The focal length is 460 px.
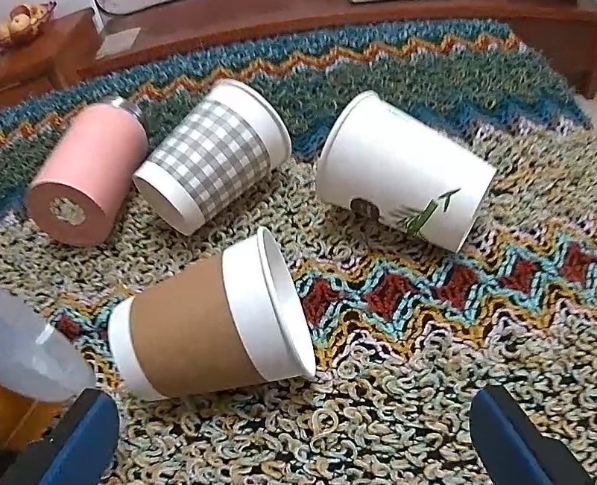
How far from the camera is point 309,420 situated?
0.685ft

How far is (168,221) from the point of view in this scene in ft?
0.94

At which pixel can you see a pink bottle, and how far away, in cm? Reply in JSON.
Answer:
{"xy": [87, 177], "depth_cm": 27.0}

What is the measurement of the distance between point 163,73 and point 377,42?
22.5 centimetres

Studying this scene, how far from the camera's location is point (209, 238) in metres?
0.29

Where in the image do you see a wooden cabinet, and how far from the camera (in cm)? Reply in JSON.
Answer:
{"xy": [550, 20], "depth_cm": 117.2}

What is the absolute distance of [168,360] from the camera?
0.19 meters

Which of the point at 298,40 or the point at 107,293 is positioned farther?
the point at 298,40

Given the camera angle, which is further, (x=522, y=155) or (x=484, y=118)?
(x=484, y=118)

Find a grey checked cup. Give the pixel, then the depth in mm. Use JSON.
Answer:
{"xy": [214, 153], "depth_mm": 265}

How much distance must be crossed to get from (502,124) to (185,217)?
0.815 feet

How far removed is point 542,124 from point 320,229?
209 millimetres

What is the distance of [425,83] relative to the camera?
0.37 m

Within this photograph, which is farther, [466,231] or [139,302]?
[466,231]

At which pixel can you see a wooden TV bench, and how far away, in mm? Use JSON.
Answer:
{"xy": [289, 12], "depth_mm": 1216}

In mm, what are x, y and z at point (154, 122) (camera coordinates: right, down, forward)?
(-127, -107, 385)

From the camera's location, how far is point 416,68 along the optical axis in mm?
391

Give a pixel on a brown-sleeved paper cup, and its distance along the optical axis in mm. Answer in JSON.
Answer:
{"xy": [208, 325], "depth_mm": 185}

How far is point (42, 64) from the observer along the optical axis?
3.492ft

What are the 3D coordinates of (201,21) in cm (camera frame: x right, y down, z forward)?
(-29.3, -67.8, 127.0)

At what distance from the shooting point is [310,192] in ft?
1.00

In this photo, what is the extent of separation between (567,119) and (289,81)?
9.67 inches

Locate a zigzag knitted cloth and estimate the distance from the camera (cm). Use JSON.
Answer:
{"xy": [438, 407], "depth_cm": 20.3}
